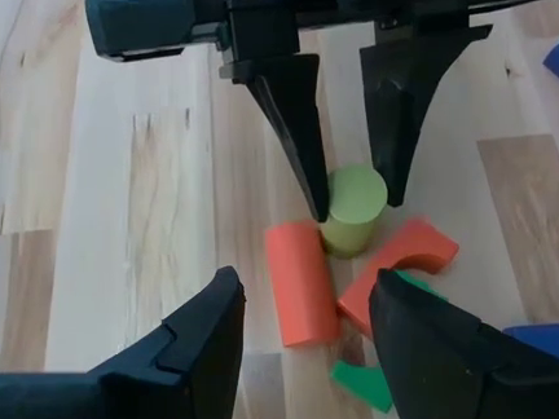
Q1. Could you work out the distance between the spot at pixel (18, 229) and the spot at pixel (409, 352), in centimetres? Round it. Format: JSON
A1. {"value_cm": 26}

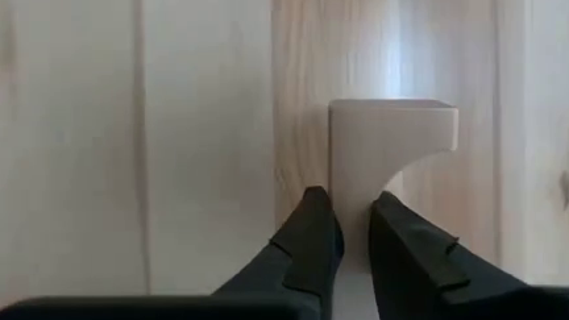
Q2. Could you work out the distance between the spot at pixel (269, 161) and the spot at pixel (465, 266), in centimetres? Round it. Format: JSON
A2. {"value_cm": 9}

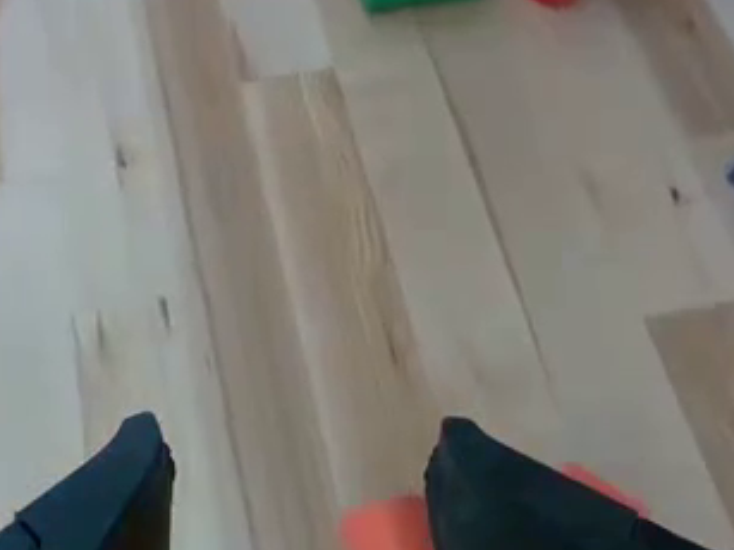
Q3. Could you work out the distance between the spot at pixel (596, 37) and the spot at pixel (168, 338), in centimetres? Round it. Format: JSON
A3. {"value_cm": 24}

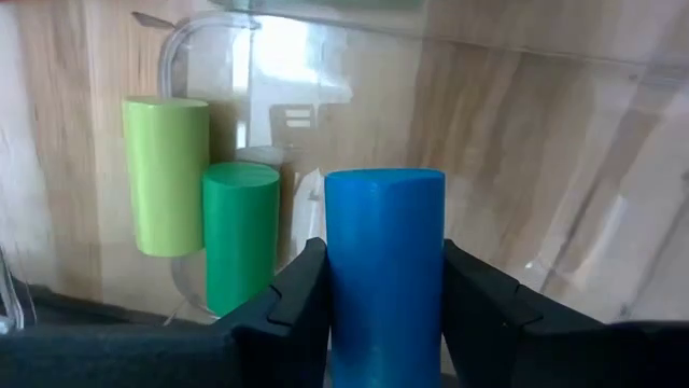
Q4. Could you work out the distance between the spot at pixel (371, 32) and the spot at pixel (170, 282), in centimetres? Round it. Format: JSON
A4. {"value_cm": 16}

